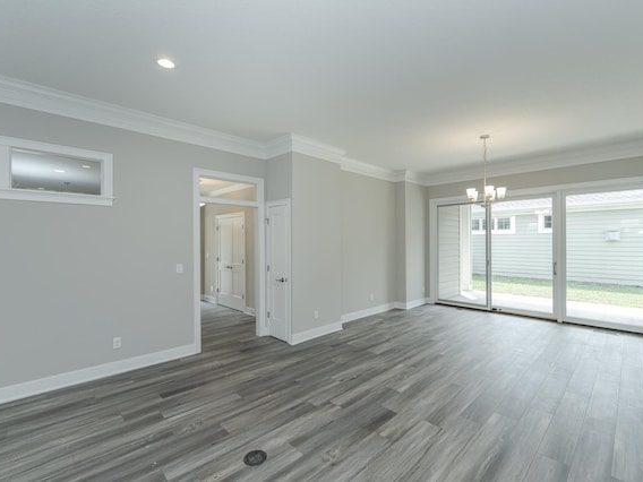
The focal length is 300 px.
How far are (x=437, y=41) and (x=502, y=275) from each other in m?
5.53

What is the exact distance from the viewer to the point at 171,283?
4.11m

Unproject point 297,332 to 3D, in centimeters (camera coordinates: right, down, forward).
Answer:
(-37, 141, 469)

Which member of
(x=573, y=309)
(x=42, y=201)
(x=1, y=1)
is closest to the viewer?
(x=1, y=1)

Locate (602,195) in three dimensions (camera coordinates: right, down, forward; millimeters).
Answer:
(5009, -811, 5241)

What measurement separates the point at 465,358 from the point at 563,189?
398cm

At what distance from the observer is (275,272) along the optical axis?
16.2 ft

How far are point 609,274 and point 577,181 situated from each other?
1.72m

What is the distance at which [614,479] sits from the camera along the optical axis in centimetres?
191

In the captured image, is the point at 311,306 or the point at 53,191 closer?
the point at 53,191

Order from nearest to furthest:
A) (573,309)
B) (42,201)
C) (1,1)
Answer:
(1,1) < (42,201) < (573,309)

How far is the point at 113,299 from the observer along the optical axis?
12.0ft

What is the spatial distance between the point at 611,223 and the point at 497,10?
5096mm

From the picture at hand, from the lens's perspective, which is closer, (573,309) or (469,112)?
(469,112)

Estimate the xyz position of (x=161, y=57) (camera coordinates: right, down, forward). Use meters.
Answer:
(-1.37, -1.58, 2.65)

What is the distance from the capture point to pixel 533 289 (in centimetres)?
605

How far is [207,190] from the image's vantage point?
782 centimetres

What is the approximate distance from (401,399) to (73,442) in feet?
9.11

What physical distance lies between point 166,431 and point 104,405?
90 centimetres

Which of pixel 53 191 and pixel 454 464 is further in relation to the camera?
pixel 53 191

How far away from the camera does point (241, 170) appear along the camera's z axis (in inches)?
189

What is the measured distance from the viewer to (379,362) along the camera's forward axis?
3.88 metres

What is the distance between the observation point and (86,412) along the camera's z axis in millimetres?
2853
